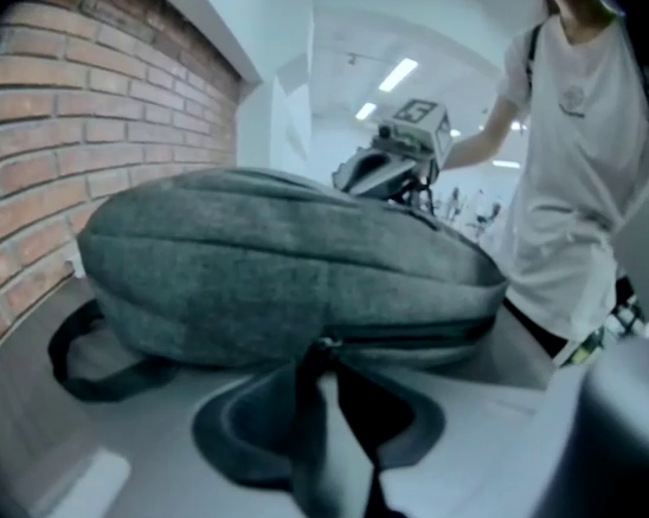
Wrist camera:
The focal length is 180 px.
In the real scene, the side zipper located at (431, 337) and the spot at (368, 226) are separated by eight centimetres, point to point.
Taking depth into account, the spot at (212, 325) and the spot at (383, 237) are eleven centimetres apart.
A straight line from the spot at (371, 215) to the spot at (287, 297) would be seven centimetres long.
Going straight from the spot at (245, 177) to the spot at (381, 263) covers ten centimetres.
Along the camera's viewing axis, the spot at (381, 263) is ten centimetres out.
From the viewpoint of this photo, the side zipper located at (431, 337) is ten centimetres away.
